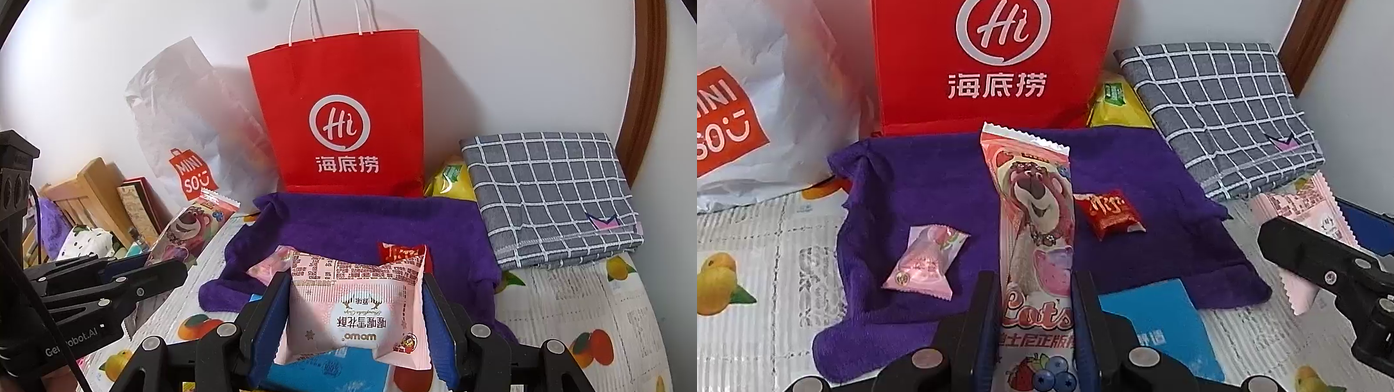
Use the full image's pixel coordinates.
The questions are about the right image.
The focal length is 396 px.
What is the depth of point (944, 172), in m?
0.388
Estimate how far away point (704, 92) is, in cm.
22.6
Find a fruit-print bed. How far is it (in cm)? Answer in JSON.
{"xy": [739, 352], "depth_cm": 21.9}
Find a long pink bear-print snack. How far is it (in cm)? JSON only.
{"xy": [1035, 249], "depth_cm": 11.3}
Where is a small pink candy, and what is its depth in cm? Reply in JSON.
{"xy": [925, 262], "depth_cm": 28.7}
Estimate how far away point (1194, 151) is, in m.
0.422
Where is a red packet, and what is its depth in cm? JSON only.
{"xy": [1109, 214], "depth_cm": 35.6}
